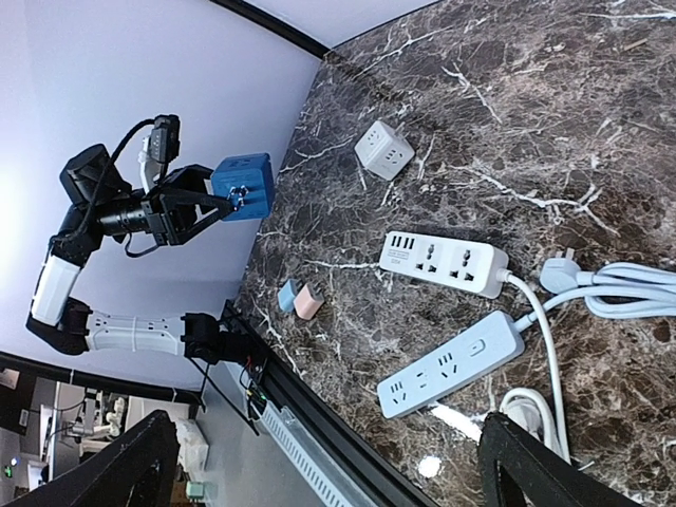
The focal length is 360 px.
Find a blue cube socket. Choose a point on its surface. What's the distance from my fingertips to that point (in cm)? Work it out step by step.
Where the fingertips would meet: pixel (329, 438), depth ≈ 9.4 cm
Blue cube socket: pixel (247, 173), depth ≈ 38.1 cm
Ahead = object depth − fingertip depth = 38.1 − 9.4 = 28.7 cm
Right of the fingertips ≈ -8.8 cm
Down from the fingertips ≈ -14.0 cm
Distance = √(ahead² + right² + down²) = √(28.7² + (-8.8)² + (-14.0)²) = 33.1 cm
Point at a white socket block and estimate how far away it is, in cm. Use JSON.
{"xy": [383, 152], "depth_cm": 46.8}
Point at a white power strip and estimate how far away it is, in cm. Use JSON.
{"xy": [468, 266], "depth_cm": 33.7}
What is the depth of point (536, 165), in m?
0.329
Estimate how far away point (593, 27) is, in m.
0.282
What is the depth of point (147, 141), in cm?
35.9
